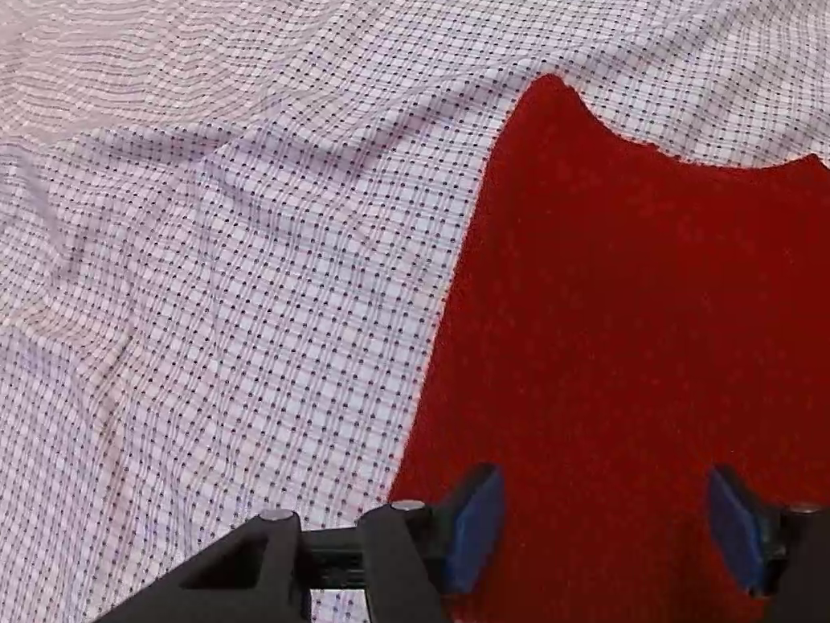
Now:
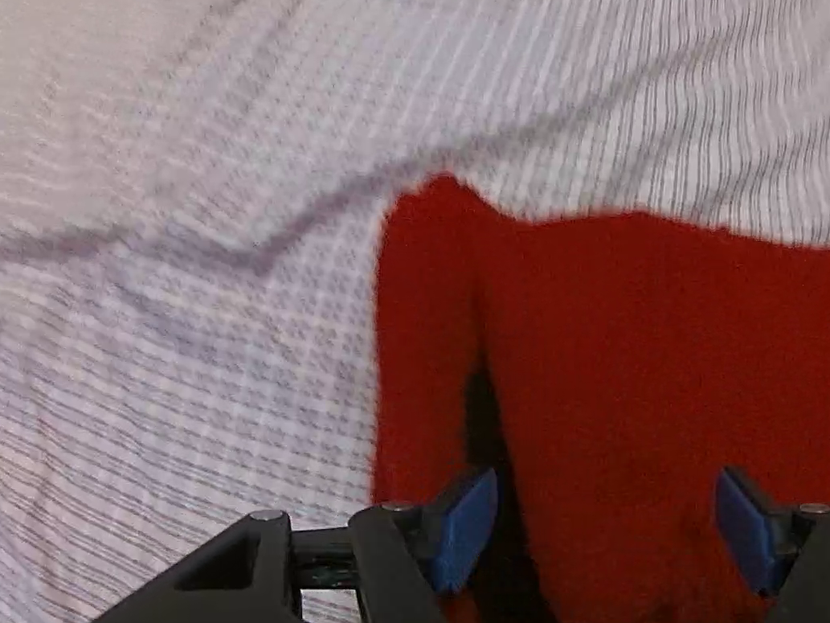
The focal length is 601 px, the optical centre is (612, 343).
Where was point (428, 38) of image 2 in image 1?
out of view
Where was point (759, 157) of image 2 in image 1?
out of view
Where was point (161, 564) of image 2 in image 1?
[213, 427]
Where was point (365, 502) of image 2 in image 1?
[419, 383]
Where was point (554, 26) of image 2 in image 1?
out of view
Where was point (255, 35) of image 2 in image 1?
out of view
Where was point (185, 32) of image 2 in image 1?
out of view
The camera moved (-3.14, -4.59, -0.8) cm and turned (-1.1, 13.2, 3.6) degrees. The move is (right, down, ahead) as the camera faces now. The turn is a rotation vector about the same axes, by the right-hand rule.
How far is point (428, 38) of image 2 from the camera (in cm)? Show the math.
In image 1: out of view, so can't triangulate
Depth ≈ 30.5 cm
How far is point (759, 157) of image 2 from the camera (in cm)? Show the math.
In image 1: out of view, so can't triangulate
Depth ≈ 34.6 cm
